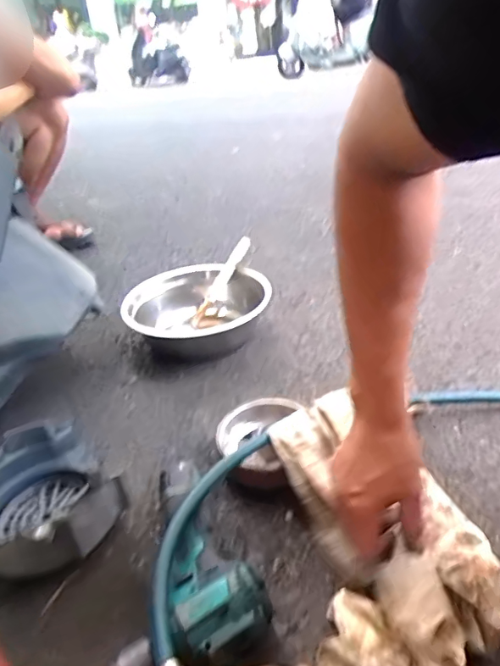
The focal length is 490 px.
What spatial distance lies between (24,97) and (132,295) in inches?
20.51

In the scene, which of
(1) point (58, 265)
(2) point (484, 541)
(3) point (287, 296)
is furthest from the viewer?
(3) point (287, 296)

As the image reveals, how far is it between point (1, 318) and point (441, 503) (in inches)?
21.95

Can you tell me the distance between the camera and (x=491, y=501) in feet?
1.769

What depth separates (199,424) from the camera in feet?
2.251

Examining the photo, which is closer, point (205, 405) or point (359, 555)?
point (359, 555)

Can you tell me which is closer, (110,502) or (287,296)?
(110,502)

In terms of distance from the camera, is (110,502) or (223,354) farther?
(223,354)

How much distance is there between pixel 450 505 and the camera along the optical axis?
1.715ft

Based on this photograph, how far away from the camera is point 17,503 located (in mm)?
567

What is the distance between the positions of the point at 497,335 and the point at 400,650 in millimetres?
547

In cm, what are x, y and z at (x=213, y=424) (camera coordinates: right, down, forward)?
(-5.0, 12.7, 68.4)

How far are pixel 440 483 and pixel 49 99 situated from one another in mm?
1087

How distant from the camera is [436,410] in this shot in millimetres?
661

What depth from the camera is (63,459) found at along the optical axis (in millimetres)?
595

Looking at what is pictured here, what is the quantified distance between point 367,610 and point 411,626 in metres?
0.049

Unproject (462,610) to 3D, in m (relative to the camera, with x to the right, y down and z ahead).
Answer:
(0.182, 0.238, 0.423)

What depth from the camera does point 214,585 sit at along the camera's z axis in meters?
0.420

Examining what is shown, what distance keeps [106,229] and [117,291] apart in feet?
1.507

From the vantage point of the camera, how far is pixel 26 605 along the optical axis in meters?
0.480

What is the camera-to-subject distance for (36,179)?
49.70 inches

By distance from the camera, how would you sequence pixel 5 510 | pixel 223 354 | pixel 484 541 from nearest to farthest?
1. pixel 484 541
2. pixel 5 510
3. pixel 223 354

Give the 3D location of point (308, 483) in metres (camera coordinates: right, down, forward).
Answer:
(0.061, 0.158, 0.519)
